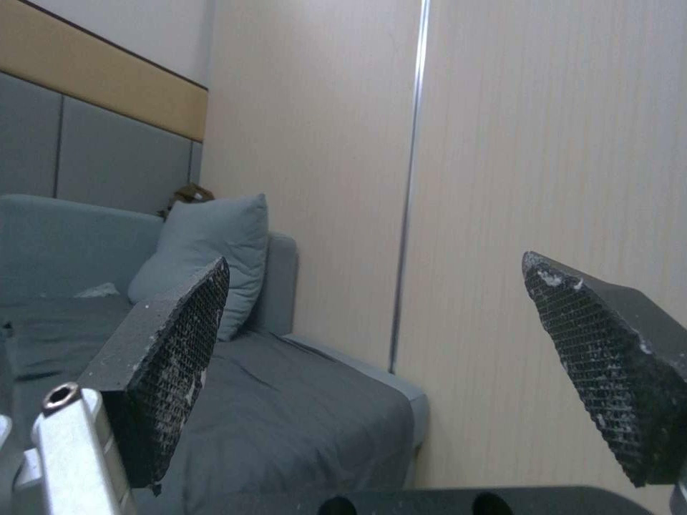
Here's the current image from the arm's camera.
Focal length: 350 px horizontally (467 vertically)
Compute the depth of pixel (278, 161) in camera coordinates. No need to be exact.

about 134 cm

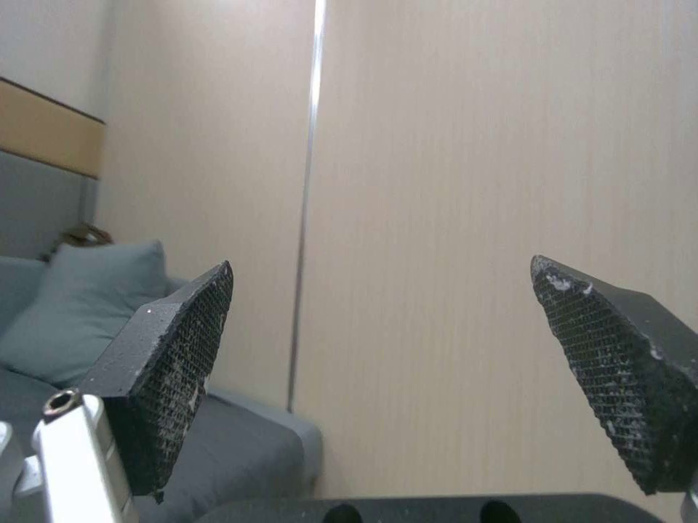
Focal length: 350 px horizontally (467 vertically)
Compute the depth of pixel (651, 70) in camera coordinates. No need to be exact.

about 65 cm

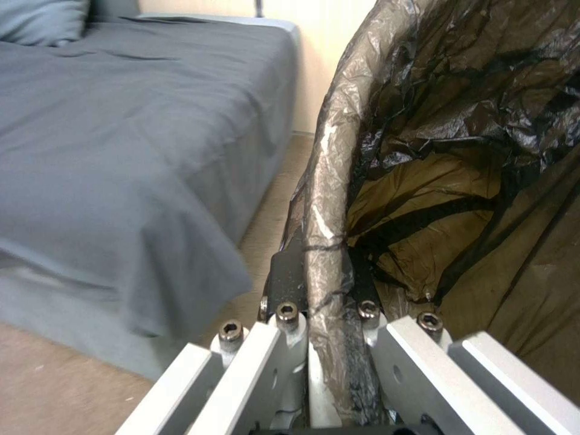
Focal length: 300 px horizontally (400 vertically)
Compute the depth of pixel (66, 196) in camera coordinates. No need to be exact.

about 32 cm

